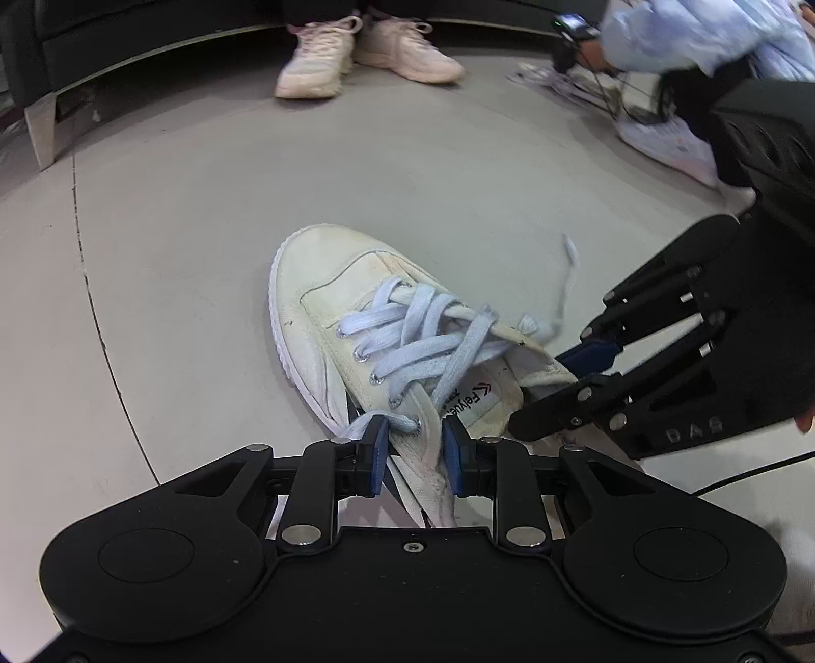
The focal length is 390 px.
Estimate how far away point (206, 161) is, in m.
0.329
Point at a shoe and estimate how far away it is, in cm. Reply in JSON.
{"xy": [395, 45], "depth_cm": 54.3}
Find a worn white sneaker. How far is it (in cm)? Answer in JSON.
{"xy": [366, 330], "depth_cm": 18.4}
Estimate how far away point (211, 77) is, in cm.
51.6
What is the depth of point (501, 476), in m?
0.084
